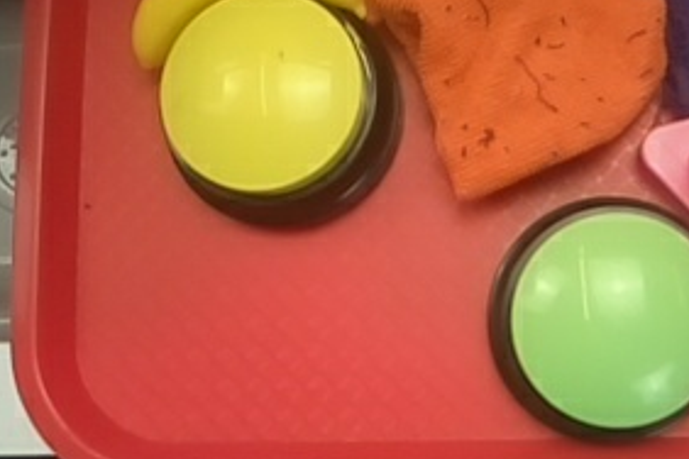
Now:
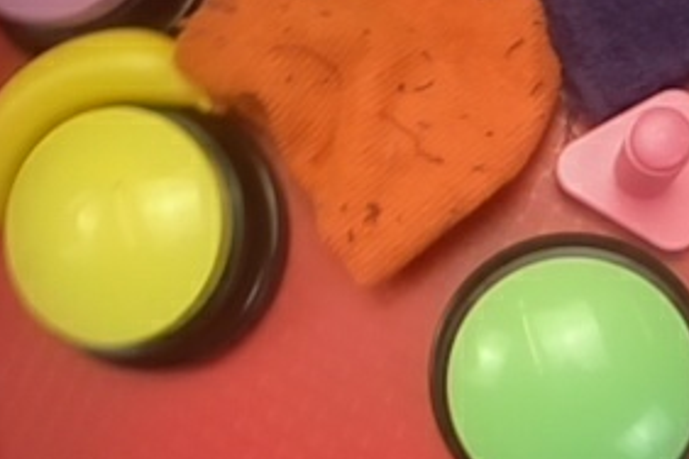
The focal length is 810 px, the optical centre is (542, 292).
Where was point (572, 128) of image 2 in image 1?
[661, 116]
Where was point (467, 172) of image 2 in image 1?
[572, 126]
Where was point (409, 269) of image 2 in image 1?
[498, 194]
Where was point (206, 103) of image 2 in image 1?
[362, 11]
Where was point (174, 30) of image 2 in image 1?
out of view
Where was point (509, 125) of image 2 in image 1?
[614, 98]
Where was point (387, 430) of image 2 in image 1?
[439, 328]
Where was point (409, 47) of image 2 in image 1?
[551, 11]
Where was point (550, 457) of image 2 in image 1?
[583, 376]
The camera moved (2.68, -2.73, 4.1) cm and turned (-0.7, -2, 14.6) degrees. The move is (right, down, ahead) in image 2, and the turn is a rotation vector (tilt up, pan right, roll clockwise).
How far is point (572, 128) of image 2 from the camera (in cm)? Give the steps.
In image 1: (661, 116)
Lens distortion: small
Corrected for the turn = (661, 116) rotated by (0.7, 2, -14.6) degrees = (640, 77)
Parallax in x = 640 − 572 = 68 px
Pixels from centre = 640 − 542 = 98 px
Depth = (focal length × move right − pixels from centre × move ahead) ÷ parallax = (810 × 2.68 − 98 × 4.1) ÷ 68 = (2170.8 − 401.8) ÷ 68 = 1769 ÷ 68 = 26.0 cm
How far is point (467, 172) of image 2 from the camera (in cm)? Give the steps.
In image 1: (572, 126)
Lens distortion: small
Corrected for the turn = (572, 126) rotated by (0.7, 2, -14.6) degrees = (556, 110)
Parallax in x = 556 − 467 = 89 px
Pixels from centre = 556 − 542 = 14 px
Depth = (focal length × move right − pixels from centre × move ahead) ÷ parallax = (810 × 2.68 − 14 × 4.1) ÷ 89 = (2170.8 − 57.4) ÷ 89 = 2113.4 ÷ 89 = 23.7 cm
